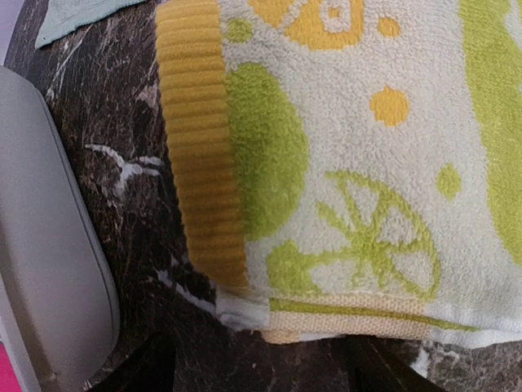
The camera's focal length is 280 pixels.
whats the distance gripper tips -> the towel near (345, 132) 0.078 m from the fingertips.
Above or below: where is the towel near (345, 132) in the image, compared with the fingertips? The towel near (345, 132) appears above the fingertips in the image.
